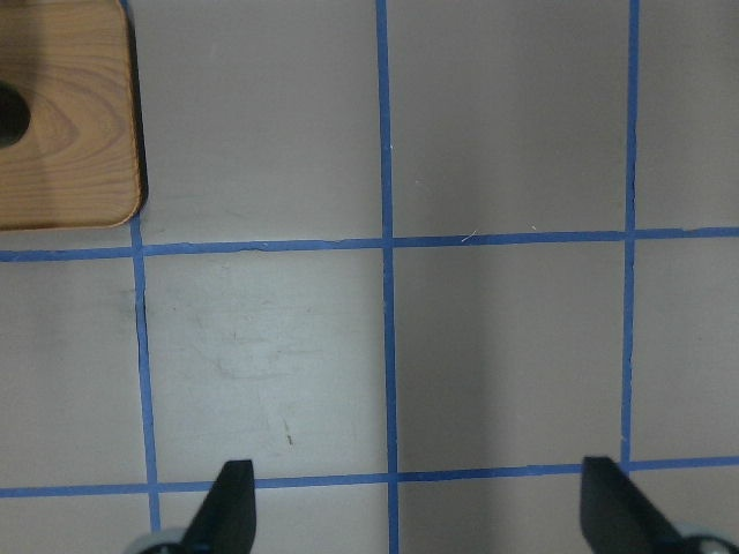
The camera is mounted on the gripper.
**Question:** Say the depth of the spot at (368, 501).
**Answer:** 548 millimeters.

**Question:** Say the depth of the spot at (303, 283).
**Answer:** 527 millimeters.

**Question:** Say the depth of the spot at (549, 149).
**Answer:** 525 millimeters.

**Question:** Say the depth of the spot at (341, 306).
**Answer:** 530 millimeters.

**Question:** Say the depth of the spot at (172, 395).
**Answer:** 531 millimeters.

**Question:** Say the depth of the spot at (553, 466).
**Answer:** 553 millimeters.

